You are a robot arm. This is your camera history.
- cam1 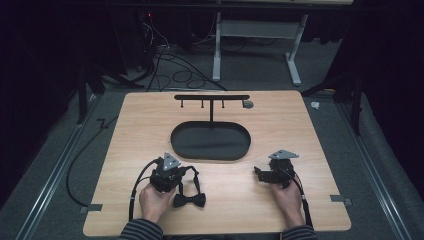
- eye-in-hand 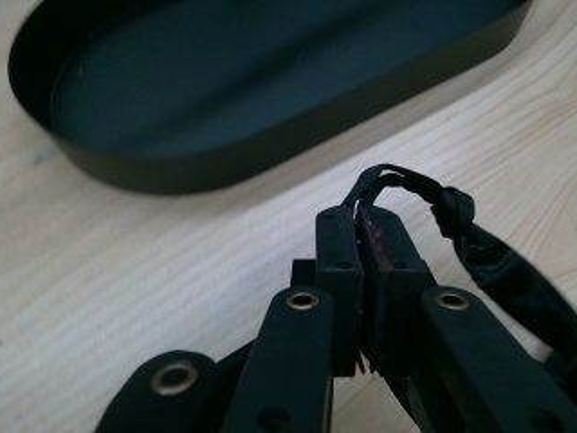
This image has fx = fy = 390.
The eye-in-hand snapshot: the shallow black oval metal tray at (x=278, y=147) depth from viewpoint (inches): 7
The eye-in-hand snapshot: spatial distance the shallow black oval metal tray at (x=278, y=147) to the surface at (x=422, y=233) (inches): 3
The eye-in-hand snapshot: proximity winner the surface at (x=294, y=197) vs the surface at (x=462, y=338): surface at (x=462, y=338)
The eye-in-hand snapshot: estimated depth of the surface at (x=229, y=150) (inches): 6
